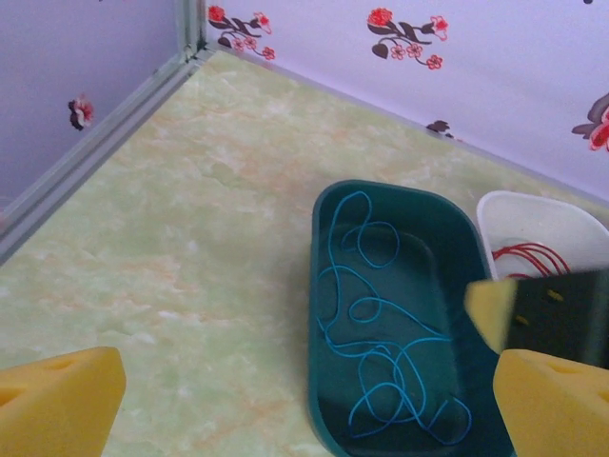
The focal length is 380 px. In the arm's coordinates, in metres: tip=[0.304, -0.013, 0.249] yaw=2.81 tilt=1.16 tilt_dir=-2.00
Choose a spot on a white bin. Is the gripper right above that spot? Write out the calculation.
White bin: at (534, 205)
Going straight down, the gripper lands at: (237, 446)
Offset right in the image ~ 0.293 m
Offset up in the image ~ 0.238 m
Image right, in the arm's axes = (cos(yaw), sin(yaw)) = (cos(2.81), sin(2.81)) = (-0.946, 0.326)
Image up, in the arm's axes = (-sin(yaw), cos(yaw)) = (-0.326, -0.946)
Move = offset right * image right + offset up * image up = 0.293 * (-0.946, 0.326) + 0.238 * (-0.326, -0.946) = (-0.355, -0.130) m
Goal = tip + move = (0.304, -0.013) + (-0.355, -0.130) = (-0.051, -0.143) m
Length of the move = sqrt((-0.355)**2 + (-0.130)**2) = 0.378 m
Lined up (within 0.02 m)? 0.378 >= 0.02, so no
